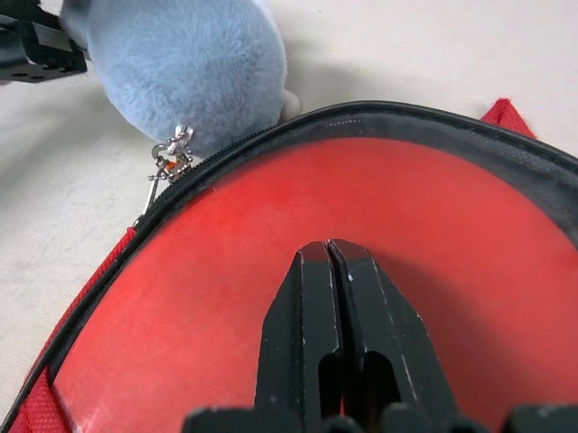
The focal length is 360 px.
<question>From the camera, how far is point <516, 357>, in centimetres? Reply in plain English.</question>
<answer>Roughly 8.7cm from the viewpoint.</answer>
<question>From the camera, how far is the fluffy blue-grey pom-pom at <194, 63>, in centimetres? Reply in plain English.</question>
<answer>Roughly 11.5cm from the viewpoint.</answer>
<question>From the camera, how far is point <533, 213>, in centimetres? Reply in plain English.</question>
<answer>Roughly 10.5cm from the viewpoint.</answer>
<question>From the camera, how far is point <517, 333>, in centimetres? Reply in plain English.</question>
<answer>Roughly 9.0cm from the viewpoint.</answer>
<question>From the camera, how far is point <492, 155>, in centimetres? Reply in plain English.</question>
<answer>Roughly 11.5cm from the viewpoint.</answer>
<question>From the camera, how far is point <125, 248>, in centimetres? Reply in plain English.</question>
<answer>Roughly 12.5cm from the viewpoint.</answer>
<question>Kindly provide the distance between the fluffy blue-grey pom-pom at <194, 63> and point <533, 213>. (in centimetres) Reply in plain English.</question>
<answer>Around 11.5cm, point to point.</answer>
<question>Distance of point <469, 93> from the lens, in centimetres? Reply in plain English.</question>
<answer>The depth is 15.4cm.</answer>
